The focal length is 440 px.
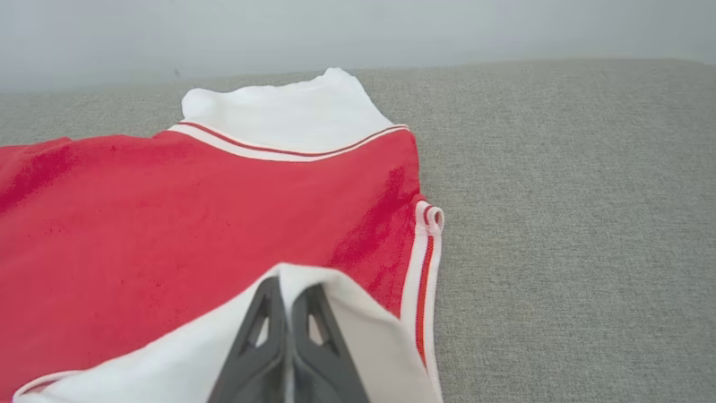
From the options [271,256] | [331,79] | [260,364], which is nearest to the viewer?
[260,364]

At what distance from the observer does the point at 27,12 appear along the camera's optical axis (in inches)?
18.61

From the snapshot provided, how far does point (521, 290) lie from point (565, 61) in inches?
9.17

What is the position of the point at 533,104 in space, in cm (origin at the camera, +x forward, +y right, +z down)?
(31.9, 11.6, -6.3)

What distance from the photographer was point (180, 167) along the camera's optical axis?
0.269 metres

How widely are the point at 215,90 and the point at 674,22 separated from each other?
0.468 meters

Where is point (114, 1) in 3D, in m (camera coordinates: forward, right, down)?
(0.471, -0.259, -0.214)

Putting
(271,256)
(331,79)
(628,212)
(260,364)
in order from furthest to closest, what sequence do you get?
(331,79), (628,212), (271,256), (260,364)

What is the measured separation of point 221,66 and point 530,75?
34.3cm

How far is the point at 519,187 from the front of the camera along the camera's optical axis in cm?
26.3

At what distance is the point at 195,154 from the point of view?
0.274m

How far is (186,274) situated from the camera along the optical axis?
0.716 feet

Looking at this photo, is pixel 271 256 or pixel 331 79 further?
pixel 331 79

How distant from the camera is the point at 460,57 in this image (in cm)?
52.9

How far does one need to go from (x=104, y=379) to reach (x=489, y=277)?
0.583ft

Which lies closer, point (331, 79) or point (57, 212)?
point (57, 212)

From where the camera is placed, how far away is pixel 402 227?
0.237 m

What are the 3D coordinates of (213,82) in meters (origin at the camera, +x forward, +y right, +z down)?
(0.371, -0.120, -0.099)

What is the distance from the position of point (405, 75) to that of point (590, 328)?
0.736 feet

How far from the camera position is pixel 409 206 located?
245 millimetres

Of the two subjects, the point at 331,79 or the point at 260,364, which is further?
the point at 331,79

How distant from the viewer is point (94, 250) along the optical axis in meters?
0.227

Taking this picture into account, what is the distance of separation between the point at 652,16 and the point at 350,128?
0.388 meters
